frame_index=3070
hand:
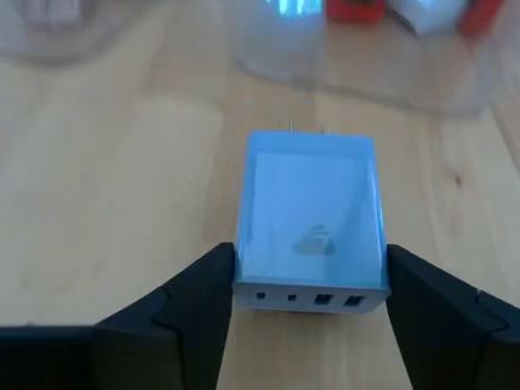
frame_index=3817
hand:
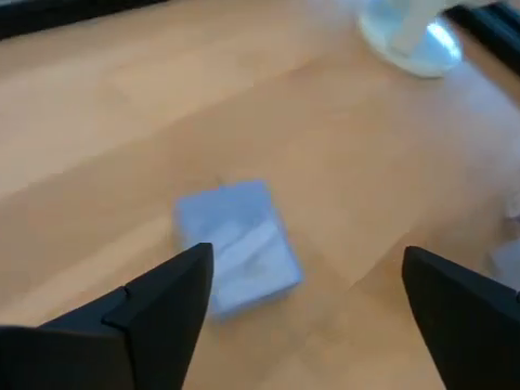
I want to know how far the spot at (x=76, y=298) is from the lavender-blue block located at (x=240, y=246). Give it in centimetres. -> around 7.5 cm
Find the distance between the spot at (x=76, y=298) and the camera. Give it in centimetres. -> around 15.5 cm
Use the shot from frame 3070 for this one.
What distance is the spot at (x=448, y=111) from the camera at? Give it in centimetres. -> around 18.4 cm
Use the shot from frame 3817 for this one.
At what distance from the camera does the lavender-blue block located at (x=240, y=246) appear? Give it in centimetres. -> around 15.6 cm
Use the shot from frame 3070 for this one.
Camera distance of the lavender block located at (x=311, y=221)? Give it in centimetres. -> around 10.7 cm
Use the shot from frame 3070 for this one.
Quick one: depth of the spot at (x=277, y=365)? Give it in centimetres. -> around 11.5 cm
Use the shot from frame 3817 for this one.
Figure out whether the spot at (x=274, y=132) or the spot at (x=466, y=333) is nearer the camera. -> the spot at (x=466, y=333)
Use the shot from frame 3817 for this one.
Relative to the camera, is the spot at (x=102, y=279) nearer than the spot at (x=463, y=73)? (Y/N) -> Y
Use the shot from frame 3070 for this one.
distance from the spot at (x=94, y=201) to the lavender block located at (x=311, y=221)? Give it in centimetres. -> around 9.7 cm
